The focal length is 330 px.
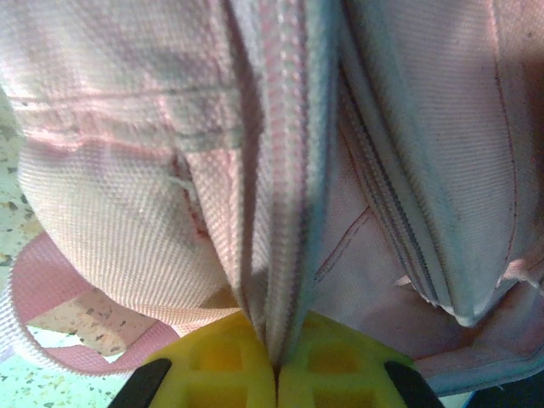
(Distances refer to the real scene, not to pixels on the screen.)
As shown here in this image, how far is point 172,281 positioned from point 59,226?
2.6cm

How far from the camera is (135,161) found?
60 millimetres

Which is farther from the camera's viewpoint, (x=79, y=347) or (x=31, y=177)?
(x=79, y=347)

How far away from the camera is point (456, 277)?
0.338 feet

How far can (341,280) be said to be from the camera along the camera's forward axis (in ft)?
0.310

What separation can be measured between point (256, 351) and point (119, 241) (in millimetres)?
36

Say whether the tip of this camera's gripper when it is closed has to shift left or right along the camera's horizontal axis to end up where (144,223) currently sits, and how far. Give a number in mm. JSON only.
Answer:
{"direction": "left", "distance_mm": 26}

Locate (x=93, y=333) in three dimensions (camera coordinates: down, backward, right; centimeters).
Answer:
(4.4, -11.0, -6.0)

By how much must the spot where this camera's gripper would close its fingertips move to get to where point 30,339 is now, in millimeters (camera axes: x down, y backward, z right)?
(5, 0, -70)

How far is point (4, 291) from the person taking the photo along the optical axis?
88mm

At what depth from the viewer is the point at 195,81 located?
0.054m

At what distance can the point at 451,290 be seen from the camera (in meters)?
0.106

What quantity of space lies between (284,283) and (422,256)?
53 mm

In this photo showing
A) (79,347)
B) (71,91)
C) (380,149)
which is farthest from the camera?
(79,347)

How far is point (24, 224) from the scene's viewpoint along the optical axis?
3.42 inches

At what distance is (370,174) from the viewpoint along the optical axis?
0.085 metres

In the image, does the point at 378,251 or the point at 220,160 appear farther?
the point at 378,251

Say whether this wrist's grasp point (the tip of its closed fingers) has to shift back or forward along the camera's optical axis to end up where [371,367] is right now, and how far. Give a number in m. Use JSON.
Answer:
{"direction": "back", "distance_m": 0.033}

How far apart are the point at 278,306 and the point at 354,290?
0.040 metres

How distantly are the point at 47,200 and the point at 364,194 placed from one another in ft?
0.244

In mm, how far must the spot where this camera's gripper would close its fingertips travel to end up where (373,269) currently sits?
34

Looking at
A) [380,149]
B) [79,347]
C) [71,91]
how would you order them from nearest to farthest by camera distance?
[71,91], [380,149], [79,347]

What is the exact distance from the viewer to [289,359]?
6.3 centimetres

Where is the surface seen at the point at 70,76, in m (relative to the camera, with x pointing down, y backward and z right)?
(-0.022, -0.057, -0.035)

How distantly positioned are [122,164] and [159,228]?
0.046 feet

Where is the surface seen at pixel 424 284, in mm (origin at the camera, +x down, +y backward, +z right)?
(26, -105, 49)
